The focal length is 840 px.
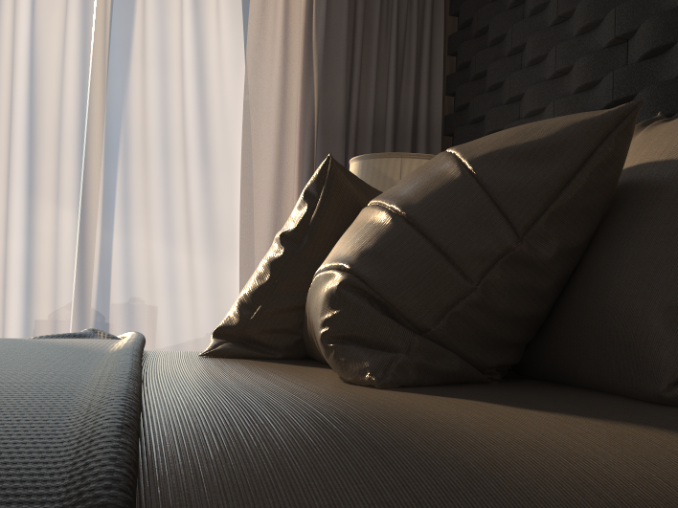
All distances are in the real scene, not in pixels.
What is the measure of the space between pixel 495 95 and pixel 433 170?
2418 millimetres

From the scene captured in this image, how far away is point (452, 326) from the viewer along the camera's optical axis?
1.14 metres

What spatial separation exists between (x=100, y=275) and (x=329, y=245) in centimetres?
225

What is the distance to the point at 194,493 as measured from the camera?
56 centimetres

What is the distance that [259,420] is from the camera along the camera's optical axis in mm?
747

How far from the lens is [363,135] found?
4.05 meters

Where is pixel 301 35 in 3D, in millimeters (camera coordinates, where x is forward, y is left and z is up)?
(4026, 174, 1032)

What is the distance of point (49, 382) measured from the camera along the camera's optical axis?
0.79 meters

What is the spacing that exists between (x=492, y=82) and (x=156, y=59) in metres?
1.47

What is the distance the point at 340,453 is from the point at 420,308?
1.62ft

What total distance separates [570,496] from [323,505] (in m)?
0.18

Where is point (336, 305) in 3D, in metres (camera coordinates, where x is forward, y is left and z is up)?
(1.15, 0.00, -0.07)

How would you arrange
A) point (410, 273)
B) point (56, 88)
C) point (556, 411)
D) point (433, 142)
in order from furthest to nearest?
1. point (433, 142)
2. point (56, 88)
3. point (410, 273)
4. point (556, 411)

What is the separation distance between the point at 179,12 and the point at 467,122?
1362mm

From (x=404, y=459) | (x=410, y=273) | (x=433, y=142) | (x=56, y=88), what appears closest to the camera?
(x=404, y=459)

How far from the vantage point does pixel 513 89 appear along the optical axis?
3268 mm

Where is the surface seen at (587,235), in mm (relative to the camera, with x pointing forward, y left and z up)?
(1156, -349, 26)

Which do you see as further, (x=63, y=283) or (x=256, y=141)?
(x=256, y=141)

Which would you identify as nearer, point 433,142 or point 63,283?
point 63,283

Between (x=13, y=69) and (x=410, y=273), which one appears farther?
(x=13, y=69)

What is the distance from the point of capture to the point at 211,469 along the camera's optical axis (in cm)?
60

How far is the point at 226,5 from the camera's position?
390 centimetres

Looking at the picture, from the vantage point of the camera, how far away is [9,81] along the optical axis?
11.5 feet
